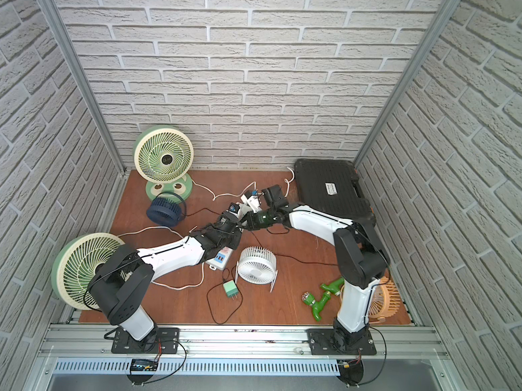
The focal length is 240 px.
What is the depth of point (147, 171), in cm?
92.2
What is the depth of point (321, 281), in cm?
87.9
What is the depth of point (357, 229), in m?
0.56
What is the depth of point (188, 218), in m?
1.05
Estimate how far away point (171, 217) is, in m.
0.94
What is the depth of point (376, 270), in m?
0.52
